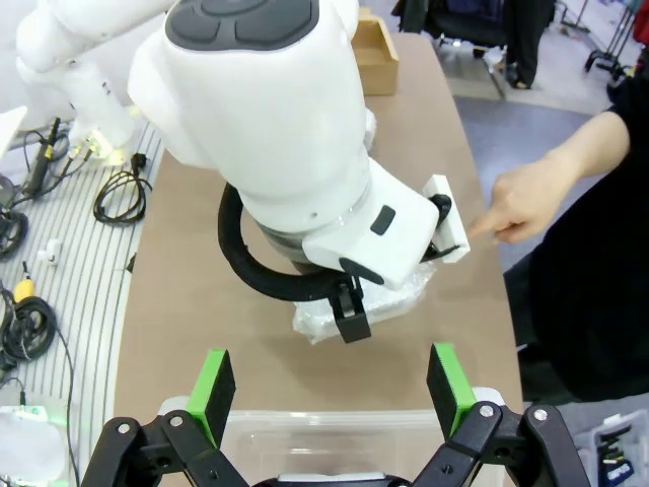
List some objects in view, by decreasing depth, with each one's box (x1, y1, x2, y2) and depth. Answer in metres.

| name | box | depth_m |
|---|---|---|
| wooden box | [352, 9, 399, 95] | 0.788 |
| coiled black cable | [93, 154, 152, 224] | 0.775 |
| coiled black cable | [0, 210, 28, 259] | 0.752 |
| coiled black cable | [0, 292, 58, 364] | 0.616 |
| clear plastic container | [222, 411, 505, 487] | 0.442 |
| clear plastic bag | [293, 262, 435, 344] | 0.440 |

